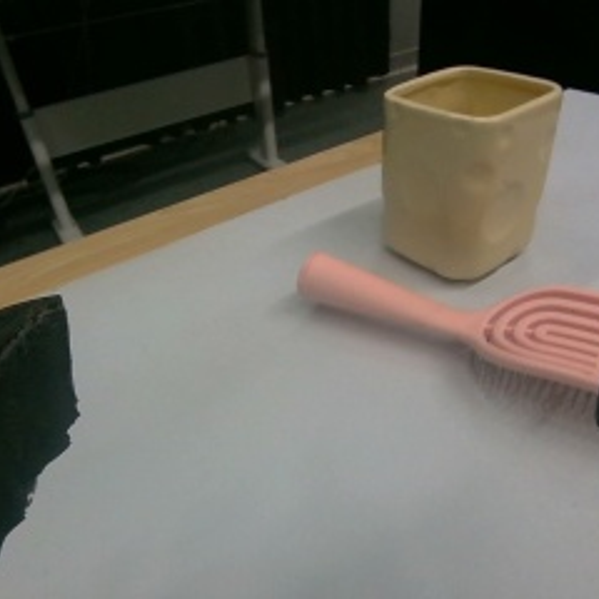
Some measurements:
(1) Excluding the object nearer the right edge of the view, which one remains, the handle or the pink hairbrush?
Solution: the handle
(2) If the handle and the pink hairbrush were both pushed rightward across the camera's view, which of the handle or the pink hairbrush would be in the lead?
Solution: the pink hairbrush
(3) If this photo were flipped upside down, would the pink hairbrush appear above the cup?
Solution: yes
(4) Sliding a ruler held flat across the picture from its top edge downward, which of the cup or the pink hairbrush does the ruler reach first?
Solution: the cup
